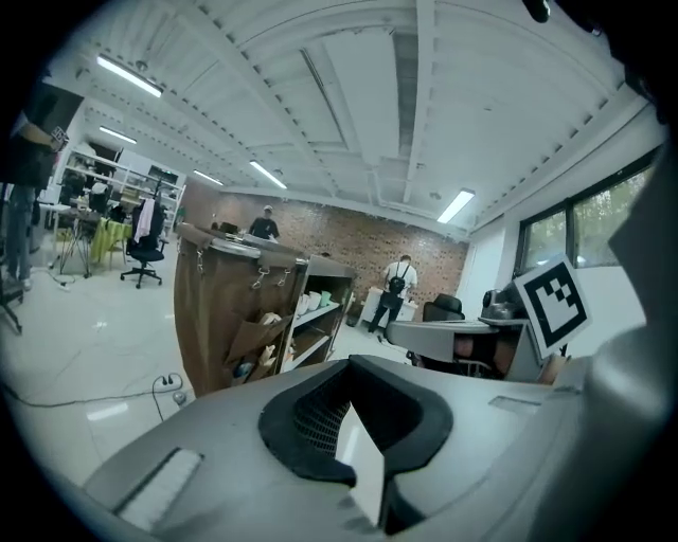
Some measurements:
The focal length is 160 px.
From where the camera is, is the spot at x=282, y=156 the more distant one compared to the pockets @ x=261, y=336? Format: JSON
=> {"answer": true}
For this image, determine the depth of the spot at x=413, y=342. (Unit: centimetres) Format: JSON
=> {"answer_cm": 13.1}
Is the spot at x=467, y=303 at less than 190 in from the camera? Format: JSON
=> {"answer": true}
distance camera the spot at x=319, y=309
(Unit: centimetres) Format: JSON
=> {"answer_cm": 92.4}
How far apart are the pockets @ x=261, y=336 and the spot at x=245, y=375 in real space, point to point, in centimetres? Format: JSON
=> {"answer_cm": 14.0}
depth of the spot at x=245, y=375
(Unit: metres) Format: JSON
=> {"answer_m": 0.388}
